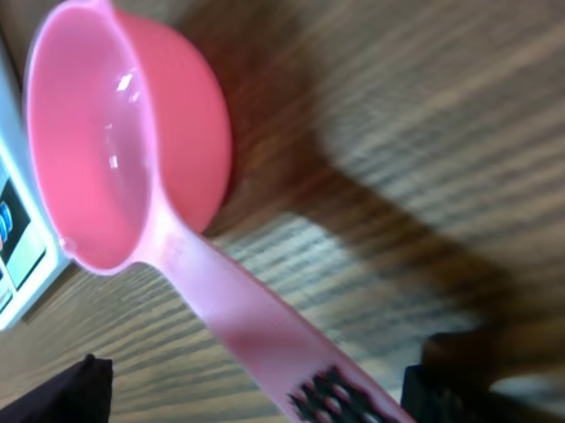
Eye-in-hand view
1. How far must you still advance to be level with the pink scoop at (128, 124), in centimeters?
Roughly 5.6 cm.
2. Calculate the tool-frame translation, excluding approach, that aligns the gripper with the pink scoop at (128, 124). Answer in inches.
The sideways and vertical offset from the gripper's axis to the pink scoop at (128, 124) is 1.6 in left and 1.9 in up.
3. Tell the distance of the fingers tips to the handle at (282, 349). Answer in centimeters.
The fingertips are 2.5 cm from the handle at (282, 349).
